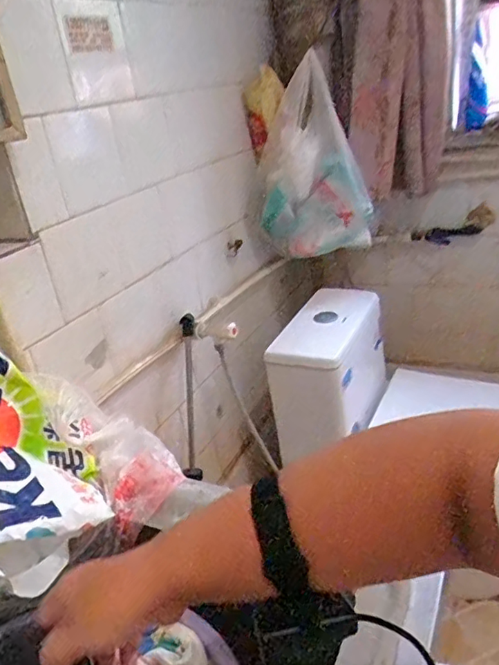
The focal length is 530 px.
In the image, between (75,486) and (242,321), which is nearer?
(75,486)

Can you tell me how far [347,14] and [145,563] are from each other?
3.270 feet

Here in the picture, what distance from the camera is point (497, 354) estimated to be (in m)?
1.546

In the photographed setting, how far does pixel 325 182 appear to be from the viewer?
3.421ft

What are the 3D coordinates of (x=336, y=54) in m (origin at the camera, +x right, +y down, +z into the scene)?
(0.172, -0.547, 1.040)

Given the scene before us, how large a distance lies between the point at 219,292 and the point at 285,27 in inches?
22.85

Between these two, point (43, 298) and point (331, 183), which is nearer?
point (43, 298)

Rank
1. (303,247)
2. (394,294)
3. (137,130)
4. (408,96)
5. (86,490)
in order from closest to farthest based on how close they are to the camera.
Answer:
(86,490) → (137,130) → (408,96) → (303,247) → (394,294)

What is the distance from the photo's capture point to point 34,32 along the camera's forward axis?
2.249ft

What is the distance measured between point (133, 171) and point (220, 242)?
11.54 inches

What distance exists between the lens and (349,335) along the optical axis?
3.534ft

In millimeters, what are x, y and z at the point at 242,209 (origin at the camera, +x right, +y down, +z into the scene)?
(-16, -275, 1181)

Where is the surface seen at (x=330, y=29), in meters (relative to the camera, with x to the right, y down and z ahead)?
(0.155, -0.584, 1.020)

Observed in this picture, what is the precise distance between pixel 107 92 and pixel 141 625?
0.741 meters

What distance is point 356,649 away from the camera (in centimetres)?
44.0

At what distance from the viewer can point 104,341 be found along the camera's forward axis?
2.922 ft

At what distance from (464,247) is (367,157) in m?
0.343

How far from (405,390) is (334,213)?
1.498 ft

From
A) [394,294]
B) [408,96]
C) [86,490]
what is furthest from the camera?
[394,294]

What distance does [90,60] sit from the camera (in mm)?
770

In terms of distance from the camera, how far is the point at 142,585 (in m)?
0.349

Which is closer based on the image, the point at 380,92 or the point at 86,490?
the point at 86,490

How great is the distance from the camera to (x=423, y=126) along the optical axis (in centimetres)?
103.9
